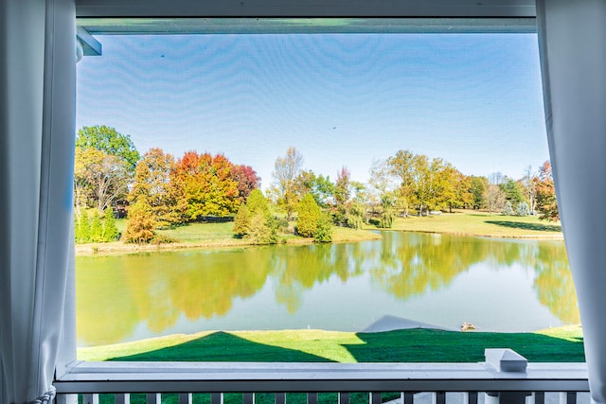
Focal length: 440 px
(1) How far away does the small white box on railing sit from the point where this was shot?
(A) 1.4 metres
(B) 0.9 metres
Solution: (A) 1.4 metres
